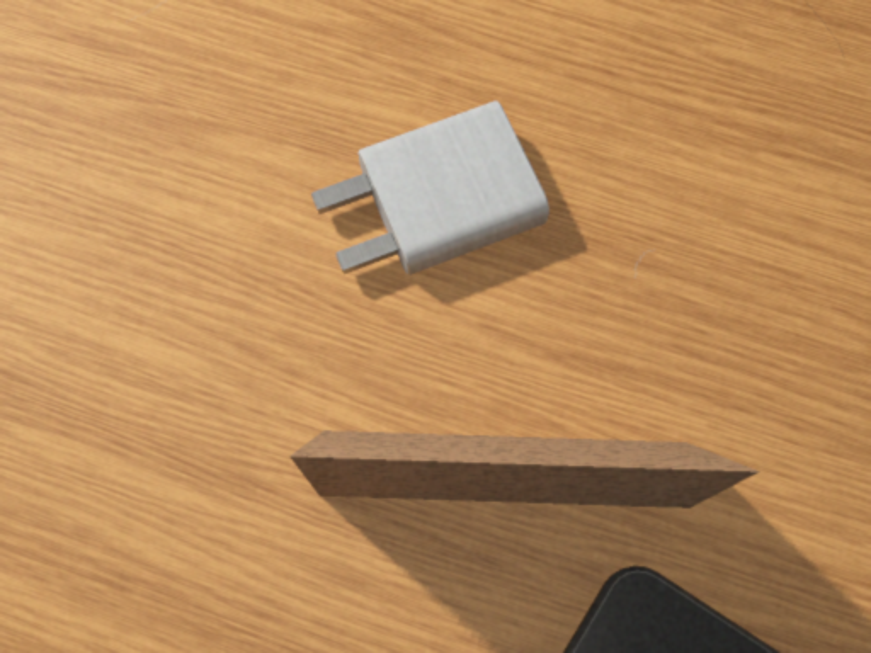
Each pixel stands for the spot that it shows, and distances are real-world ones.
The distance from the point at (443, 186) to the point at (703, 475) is 12.1 cm.
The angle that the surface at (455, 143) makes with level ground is 0°.
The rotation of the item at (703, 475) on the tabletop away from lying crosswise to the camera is 2°.
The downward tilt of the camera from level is 72°.
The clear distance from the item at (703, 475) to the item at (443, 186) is 4.9 cm.
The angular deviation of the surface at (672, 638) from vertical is 90°.
